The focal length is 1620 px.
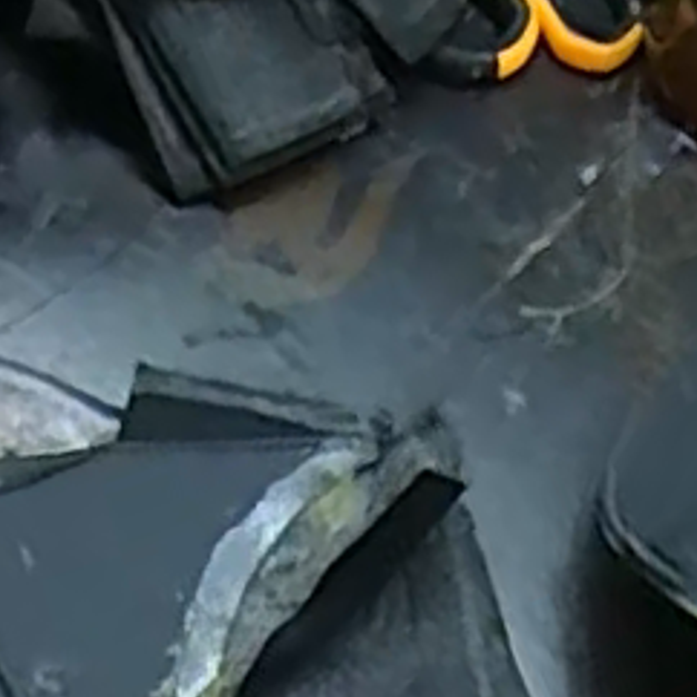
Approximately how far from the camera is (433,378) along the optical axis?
17.70 inches

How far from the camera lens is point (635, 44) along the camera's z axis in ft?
1.70

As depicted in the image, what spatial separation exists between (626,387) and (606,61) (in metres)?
0.13

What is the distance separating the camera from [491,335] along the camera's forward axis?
0.46m

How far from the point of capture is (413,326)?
0.46 metres

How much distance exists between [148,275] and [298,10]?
0.09 meters

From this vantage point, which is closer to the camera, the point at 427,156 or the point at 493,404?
the point at 493,404

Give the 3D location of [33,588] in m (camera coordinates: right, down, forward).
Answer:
(-0.071, 0.054, 0.369)

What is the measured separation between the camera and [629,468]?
0.41 m

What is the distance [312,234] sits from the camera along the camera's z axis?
0.47 meters

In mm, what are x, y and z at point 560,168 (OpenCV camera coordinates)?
(65, -55, 497)

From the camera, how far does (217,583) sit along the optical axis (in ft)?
1.22

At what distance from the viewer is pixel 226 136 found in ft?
1.51

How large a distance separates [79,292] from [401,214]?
98 millimetres

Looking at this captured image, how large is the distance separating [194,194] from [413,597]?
0.488 feet

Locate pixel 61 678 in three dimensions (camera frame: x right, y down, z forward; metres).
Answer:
(-0.062, 0.071, 0.355)

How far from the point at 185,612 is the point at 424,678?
5.6 centimetres

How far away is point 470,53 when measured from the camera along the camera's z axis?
508mm

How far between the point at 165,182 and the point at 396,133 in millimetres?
72
